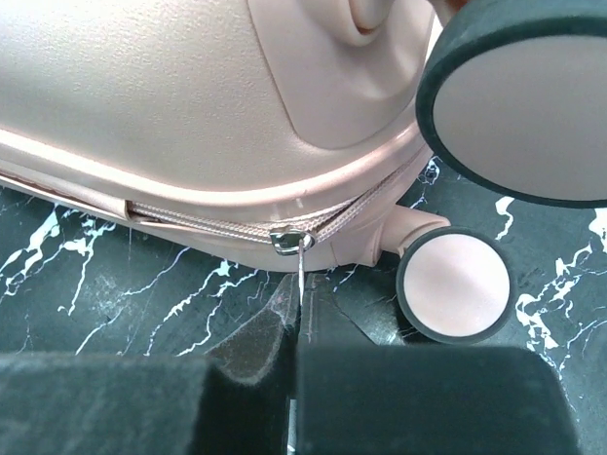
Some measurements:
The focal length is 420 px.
Pixel (423, 313) has a depth from the camera of 20 cm.
In this image, the depth of pixel (85, 265) is roughly 29 cm.
From the lens, pixel (481, 295) is about 20 cm away.
For pixel (234, 345) versus pixel (192, 323), the deeper object is pixel (192, 323).
Pixel (480, 140) sits 9 cm from the camera.
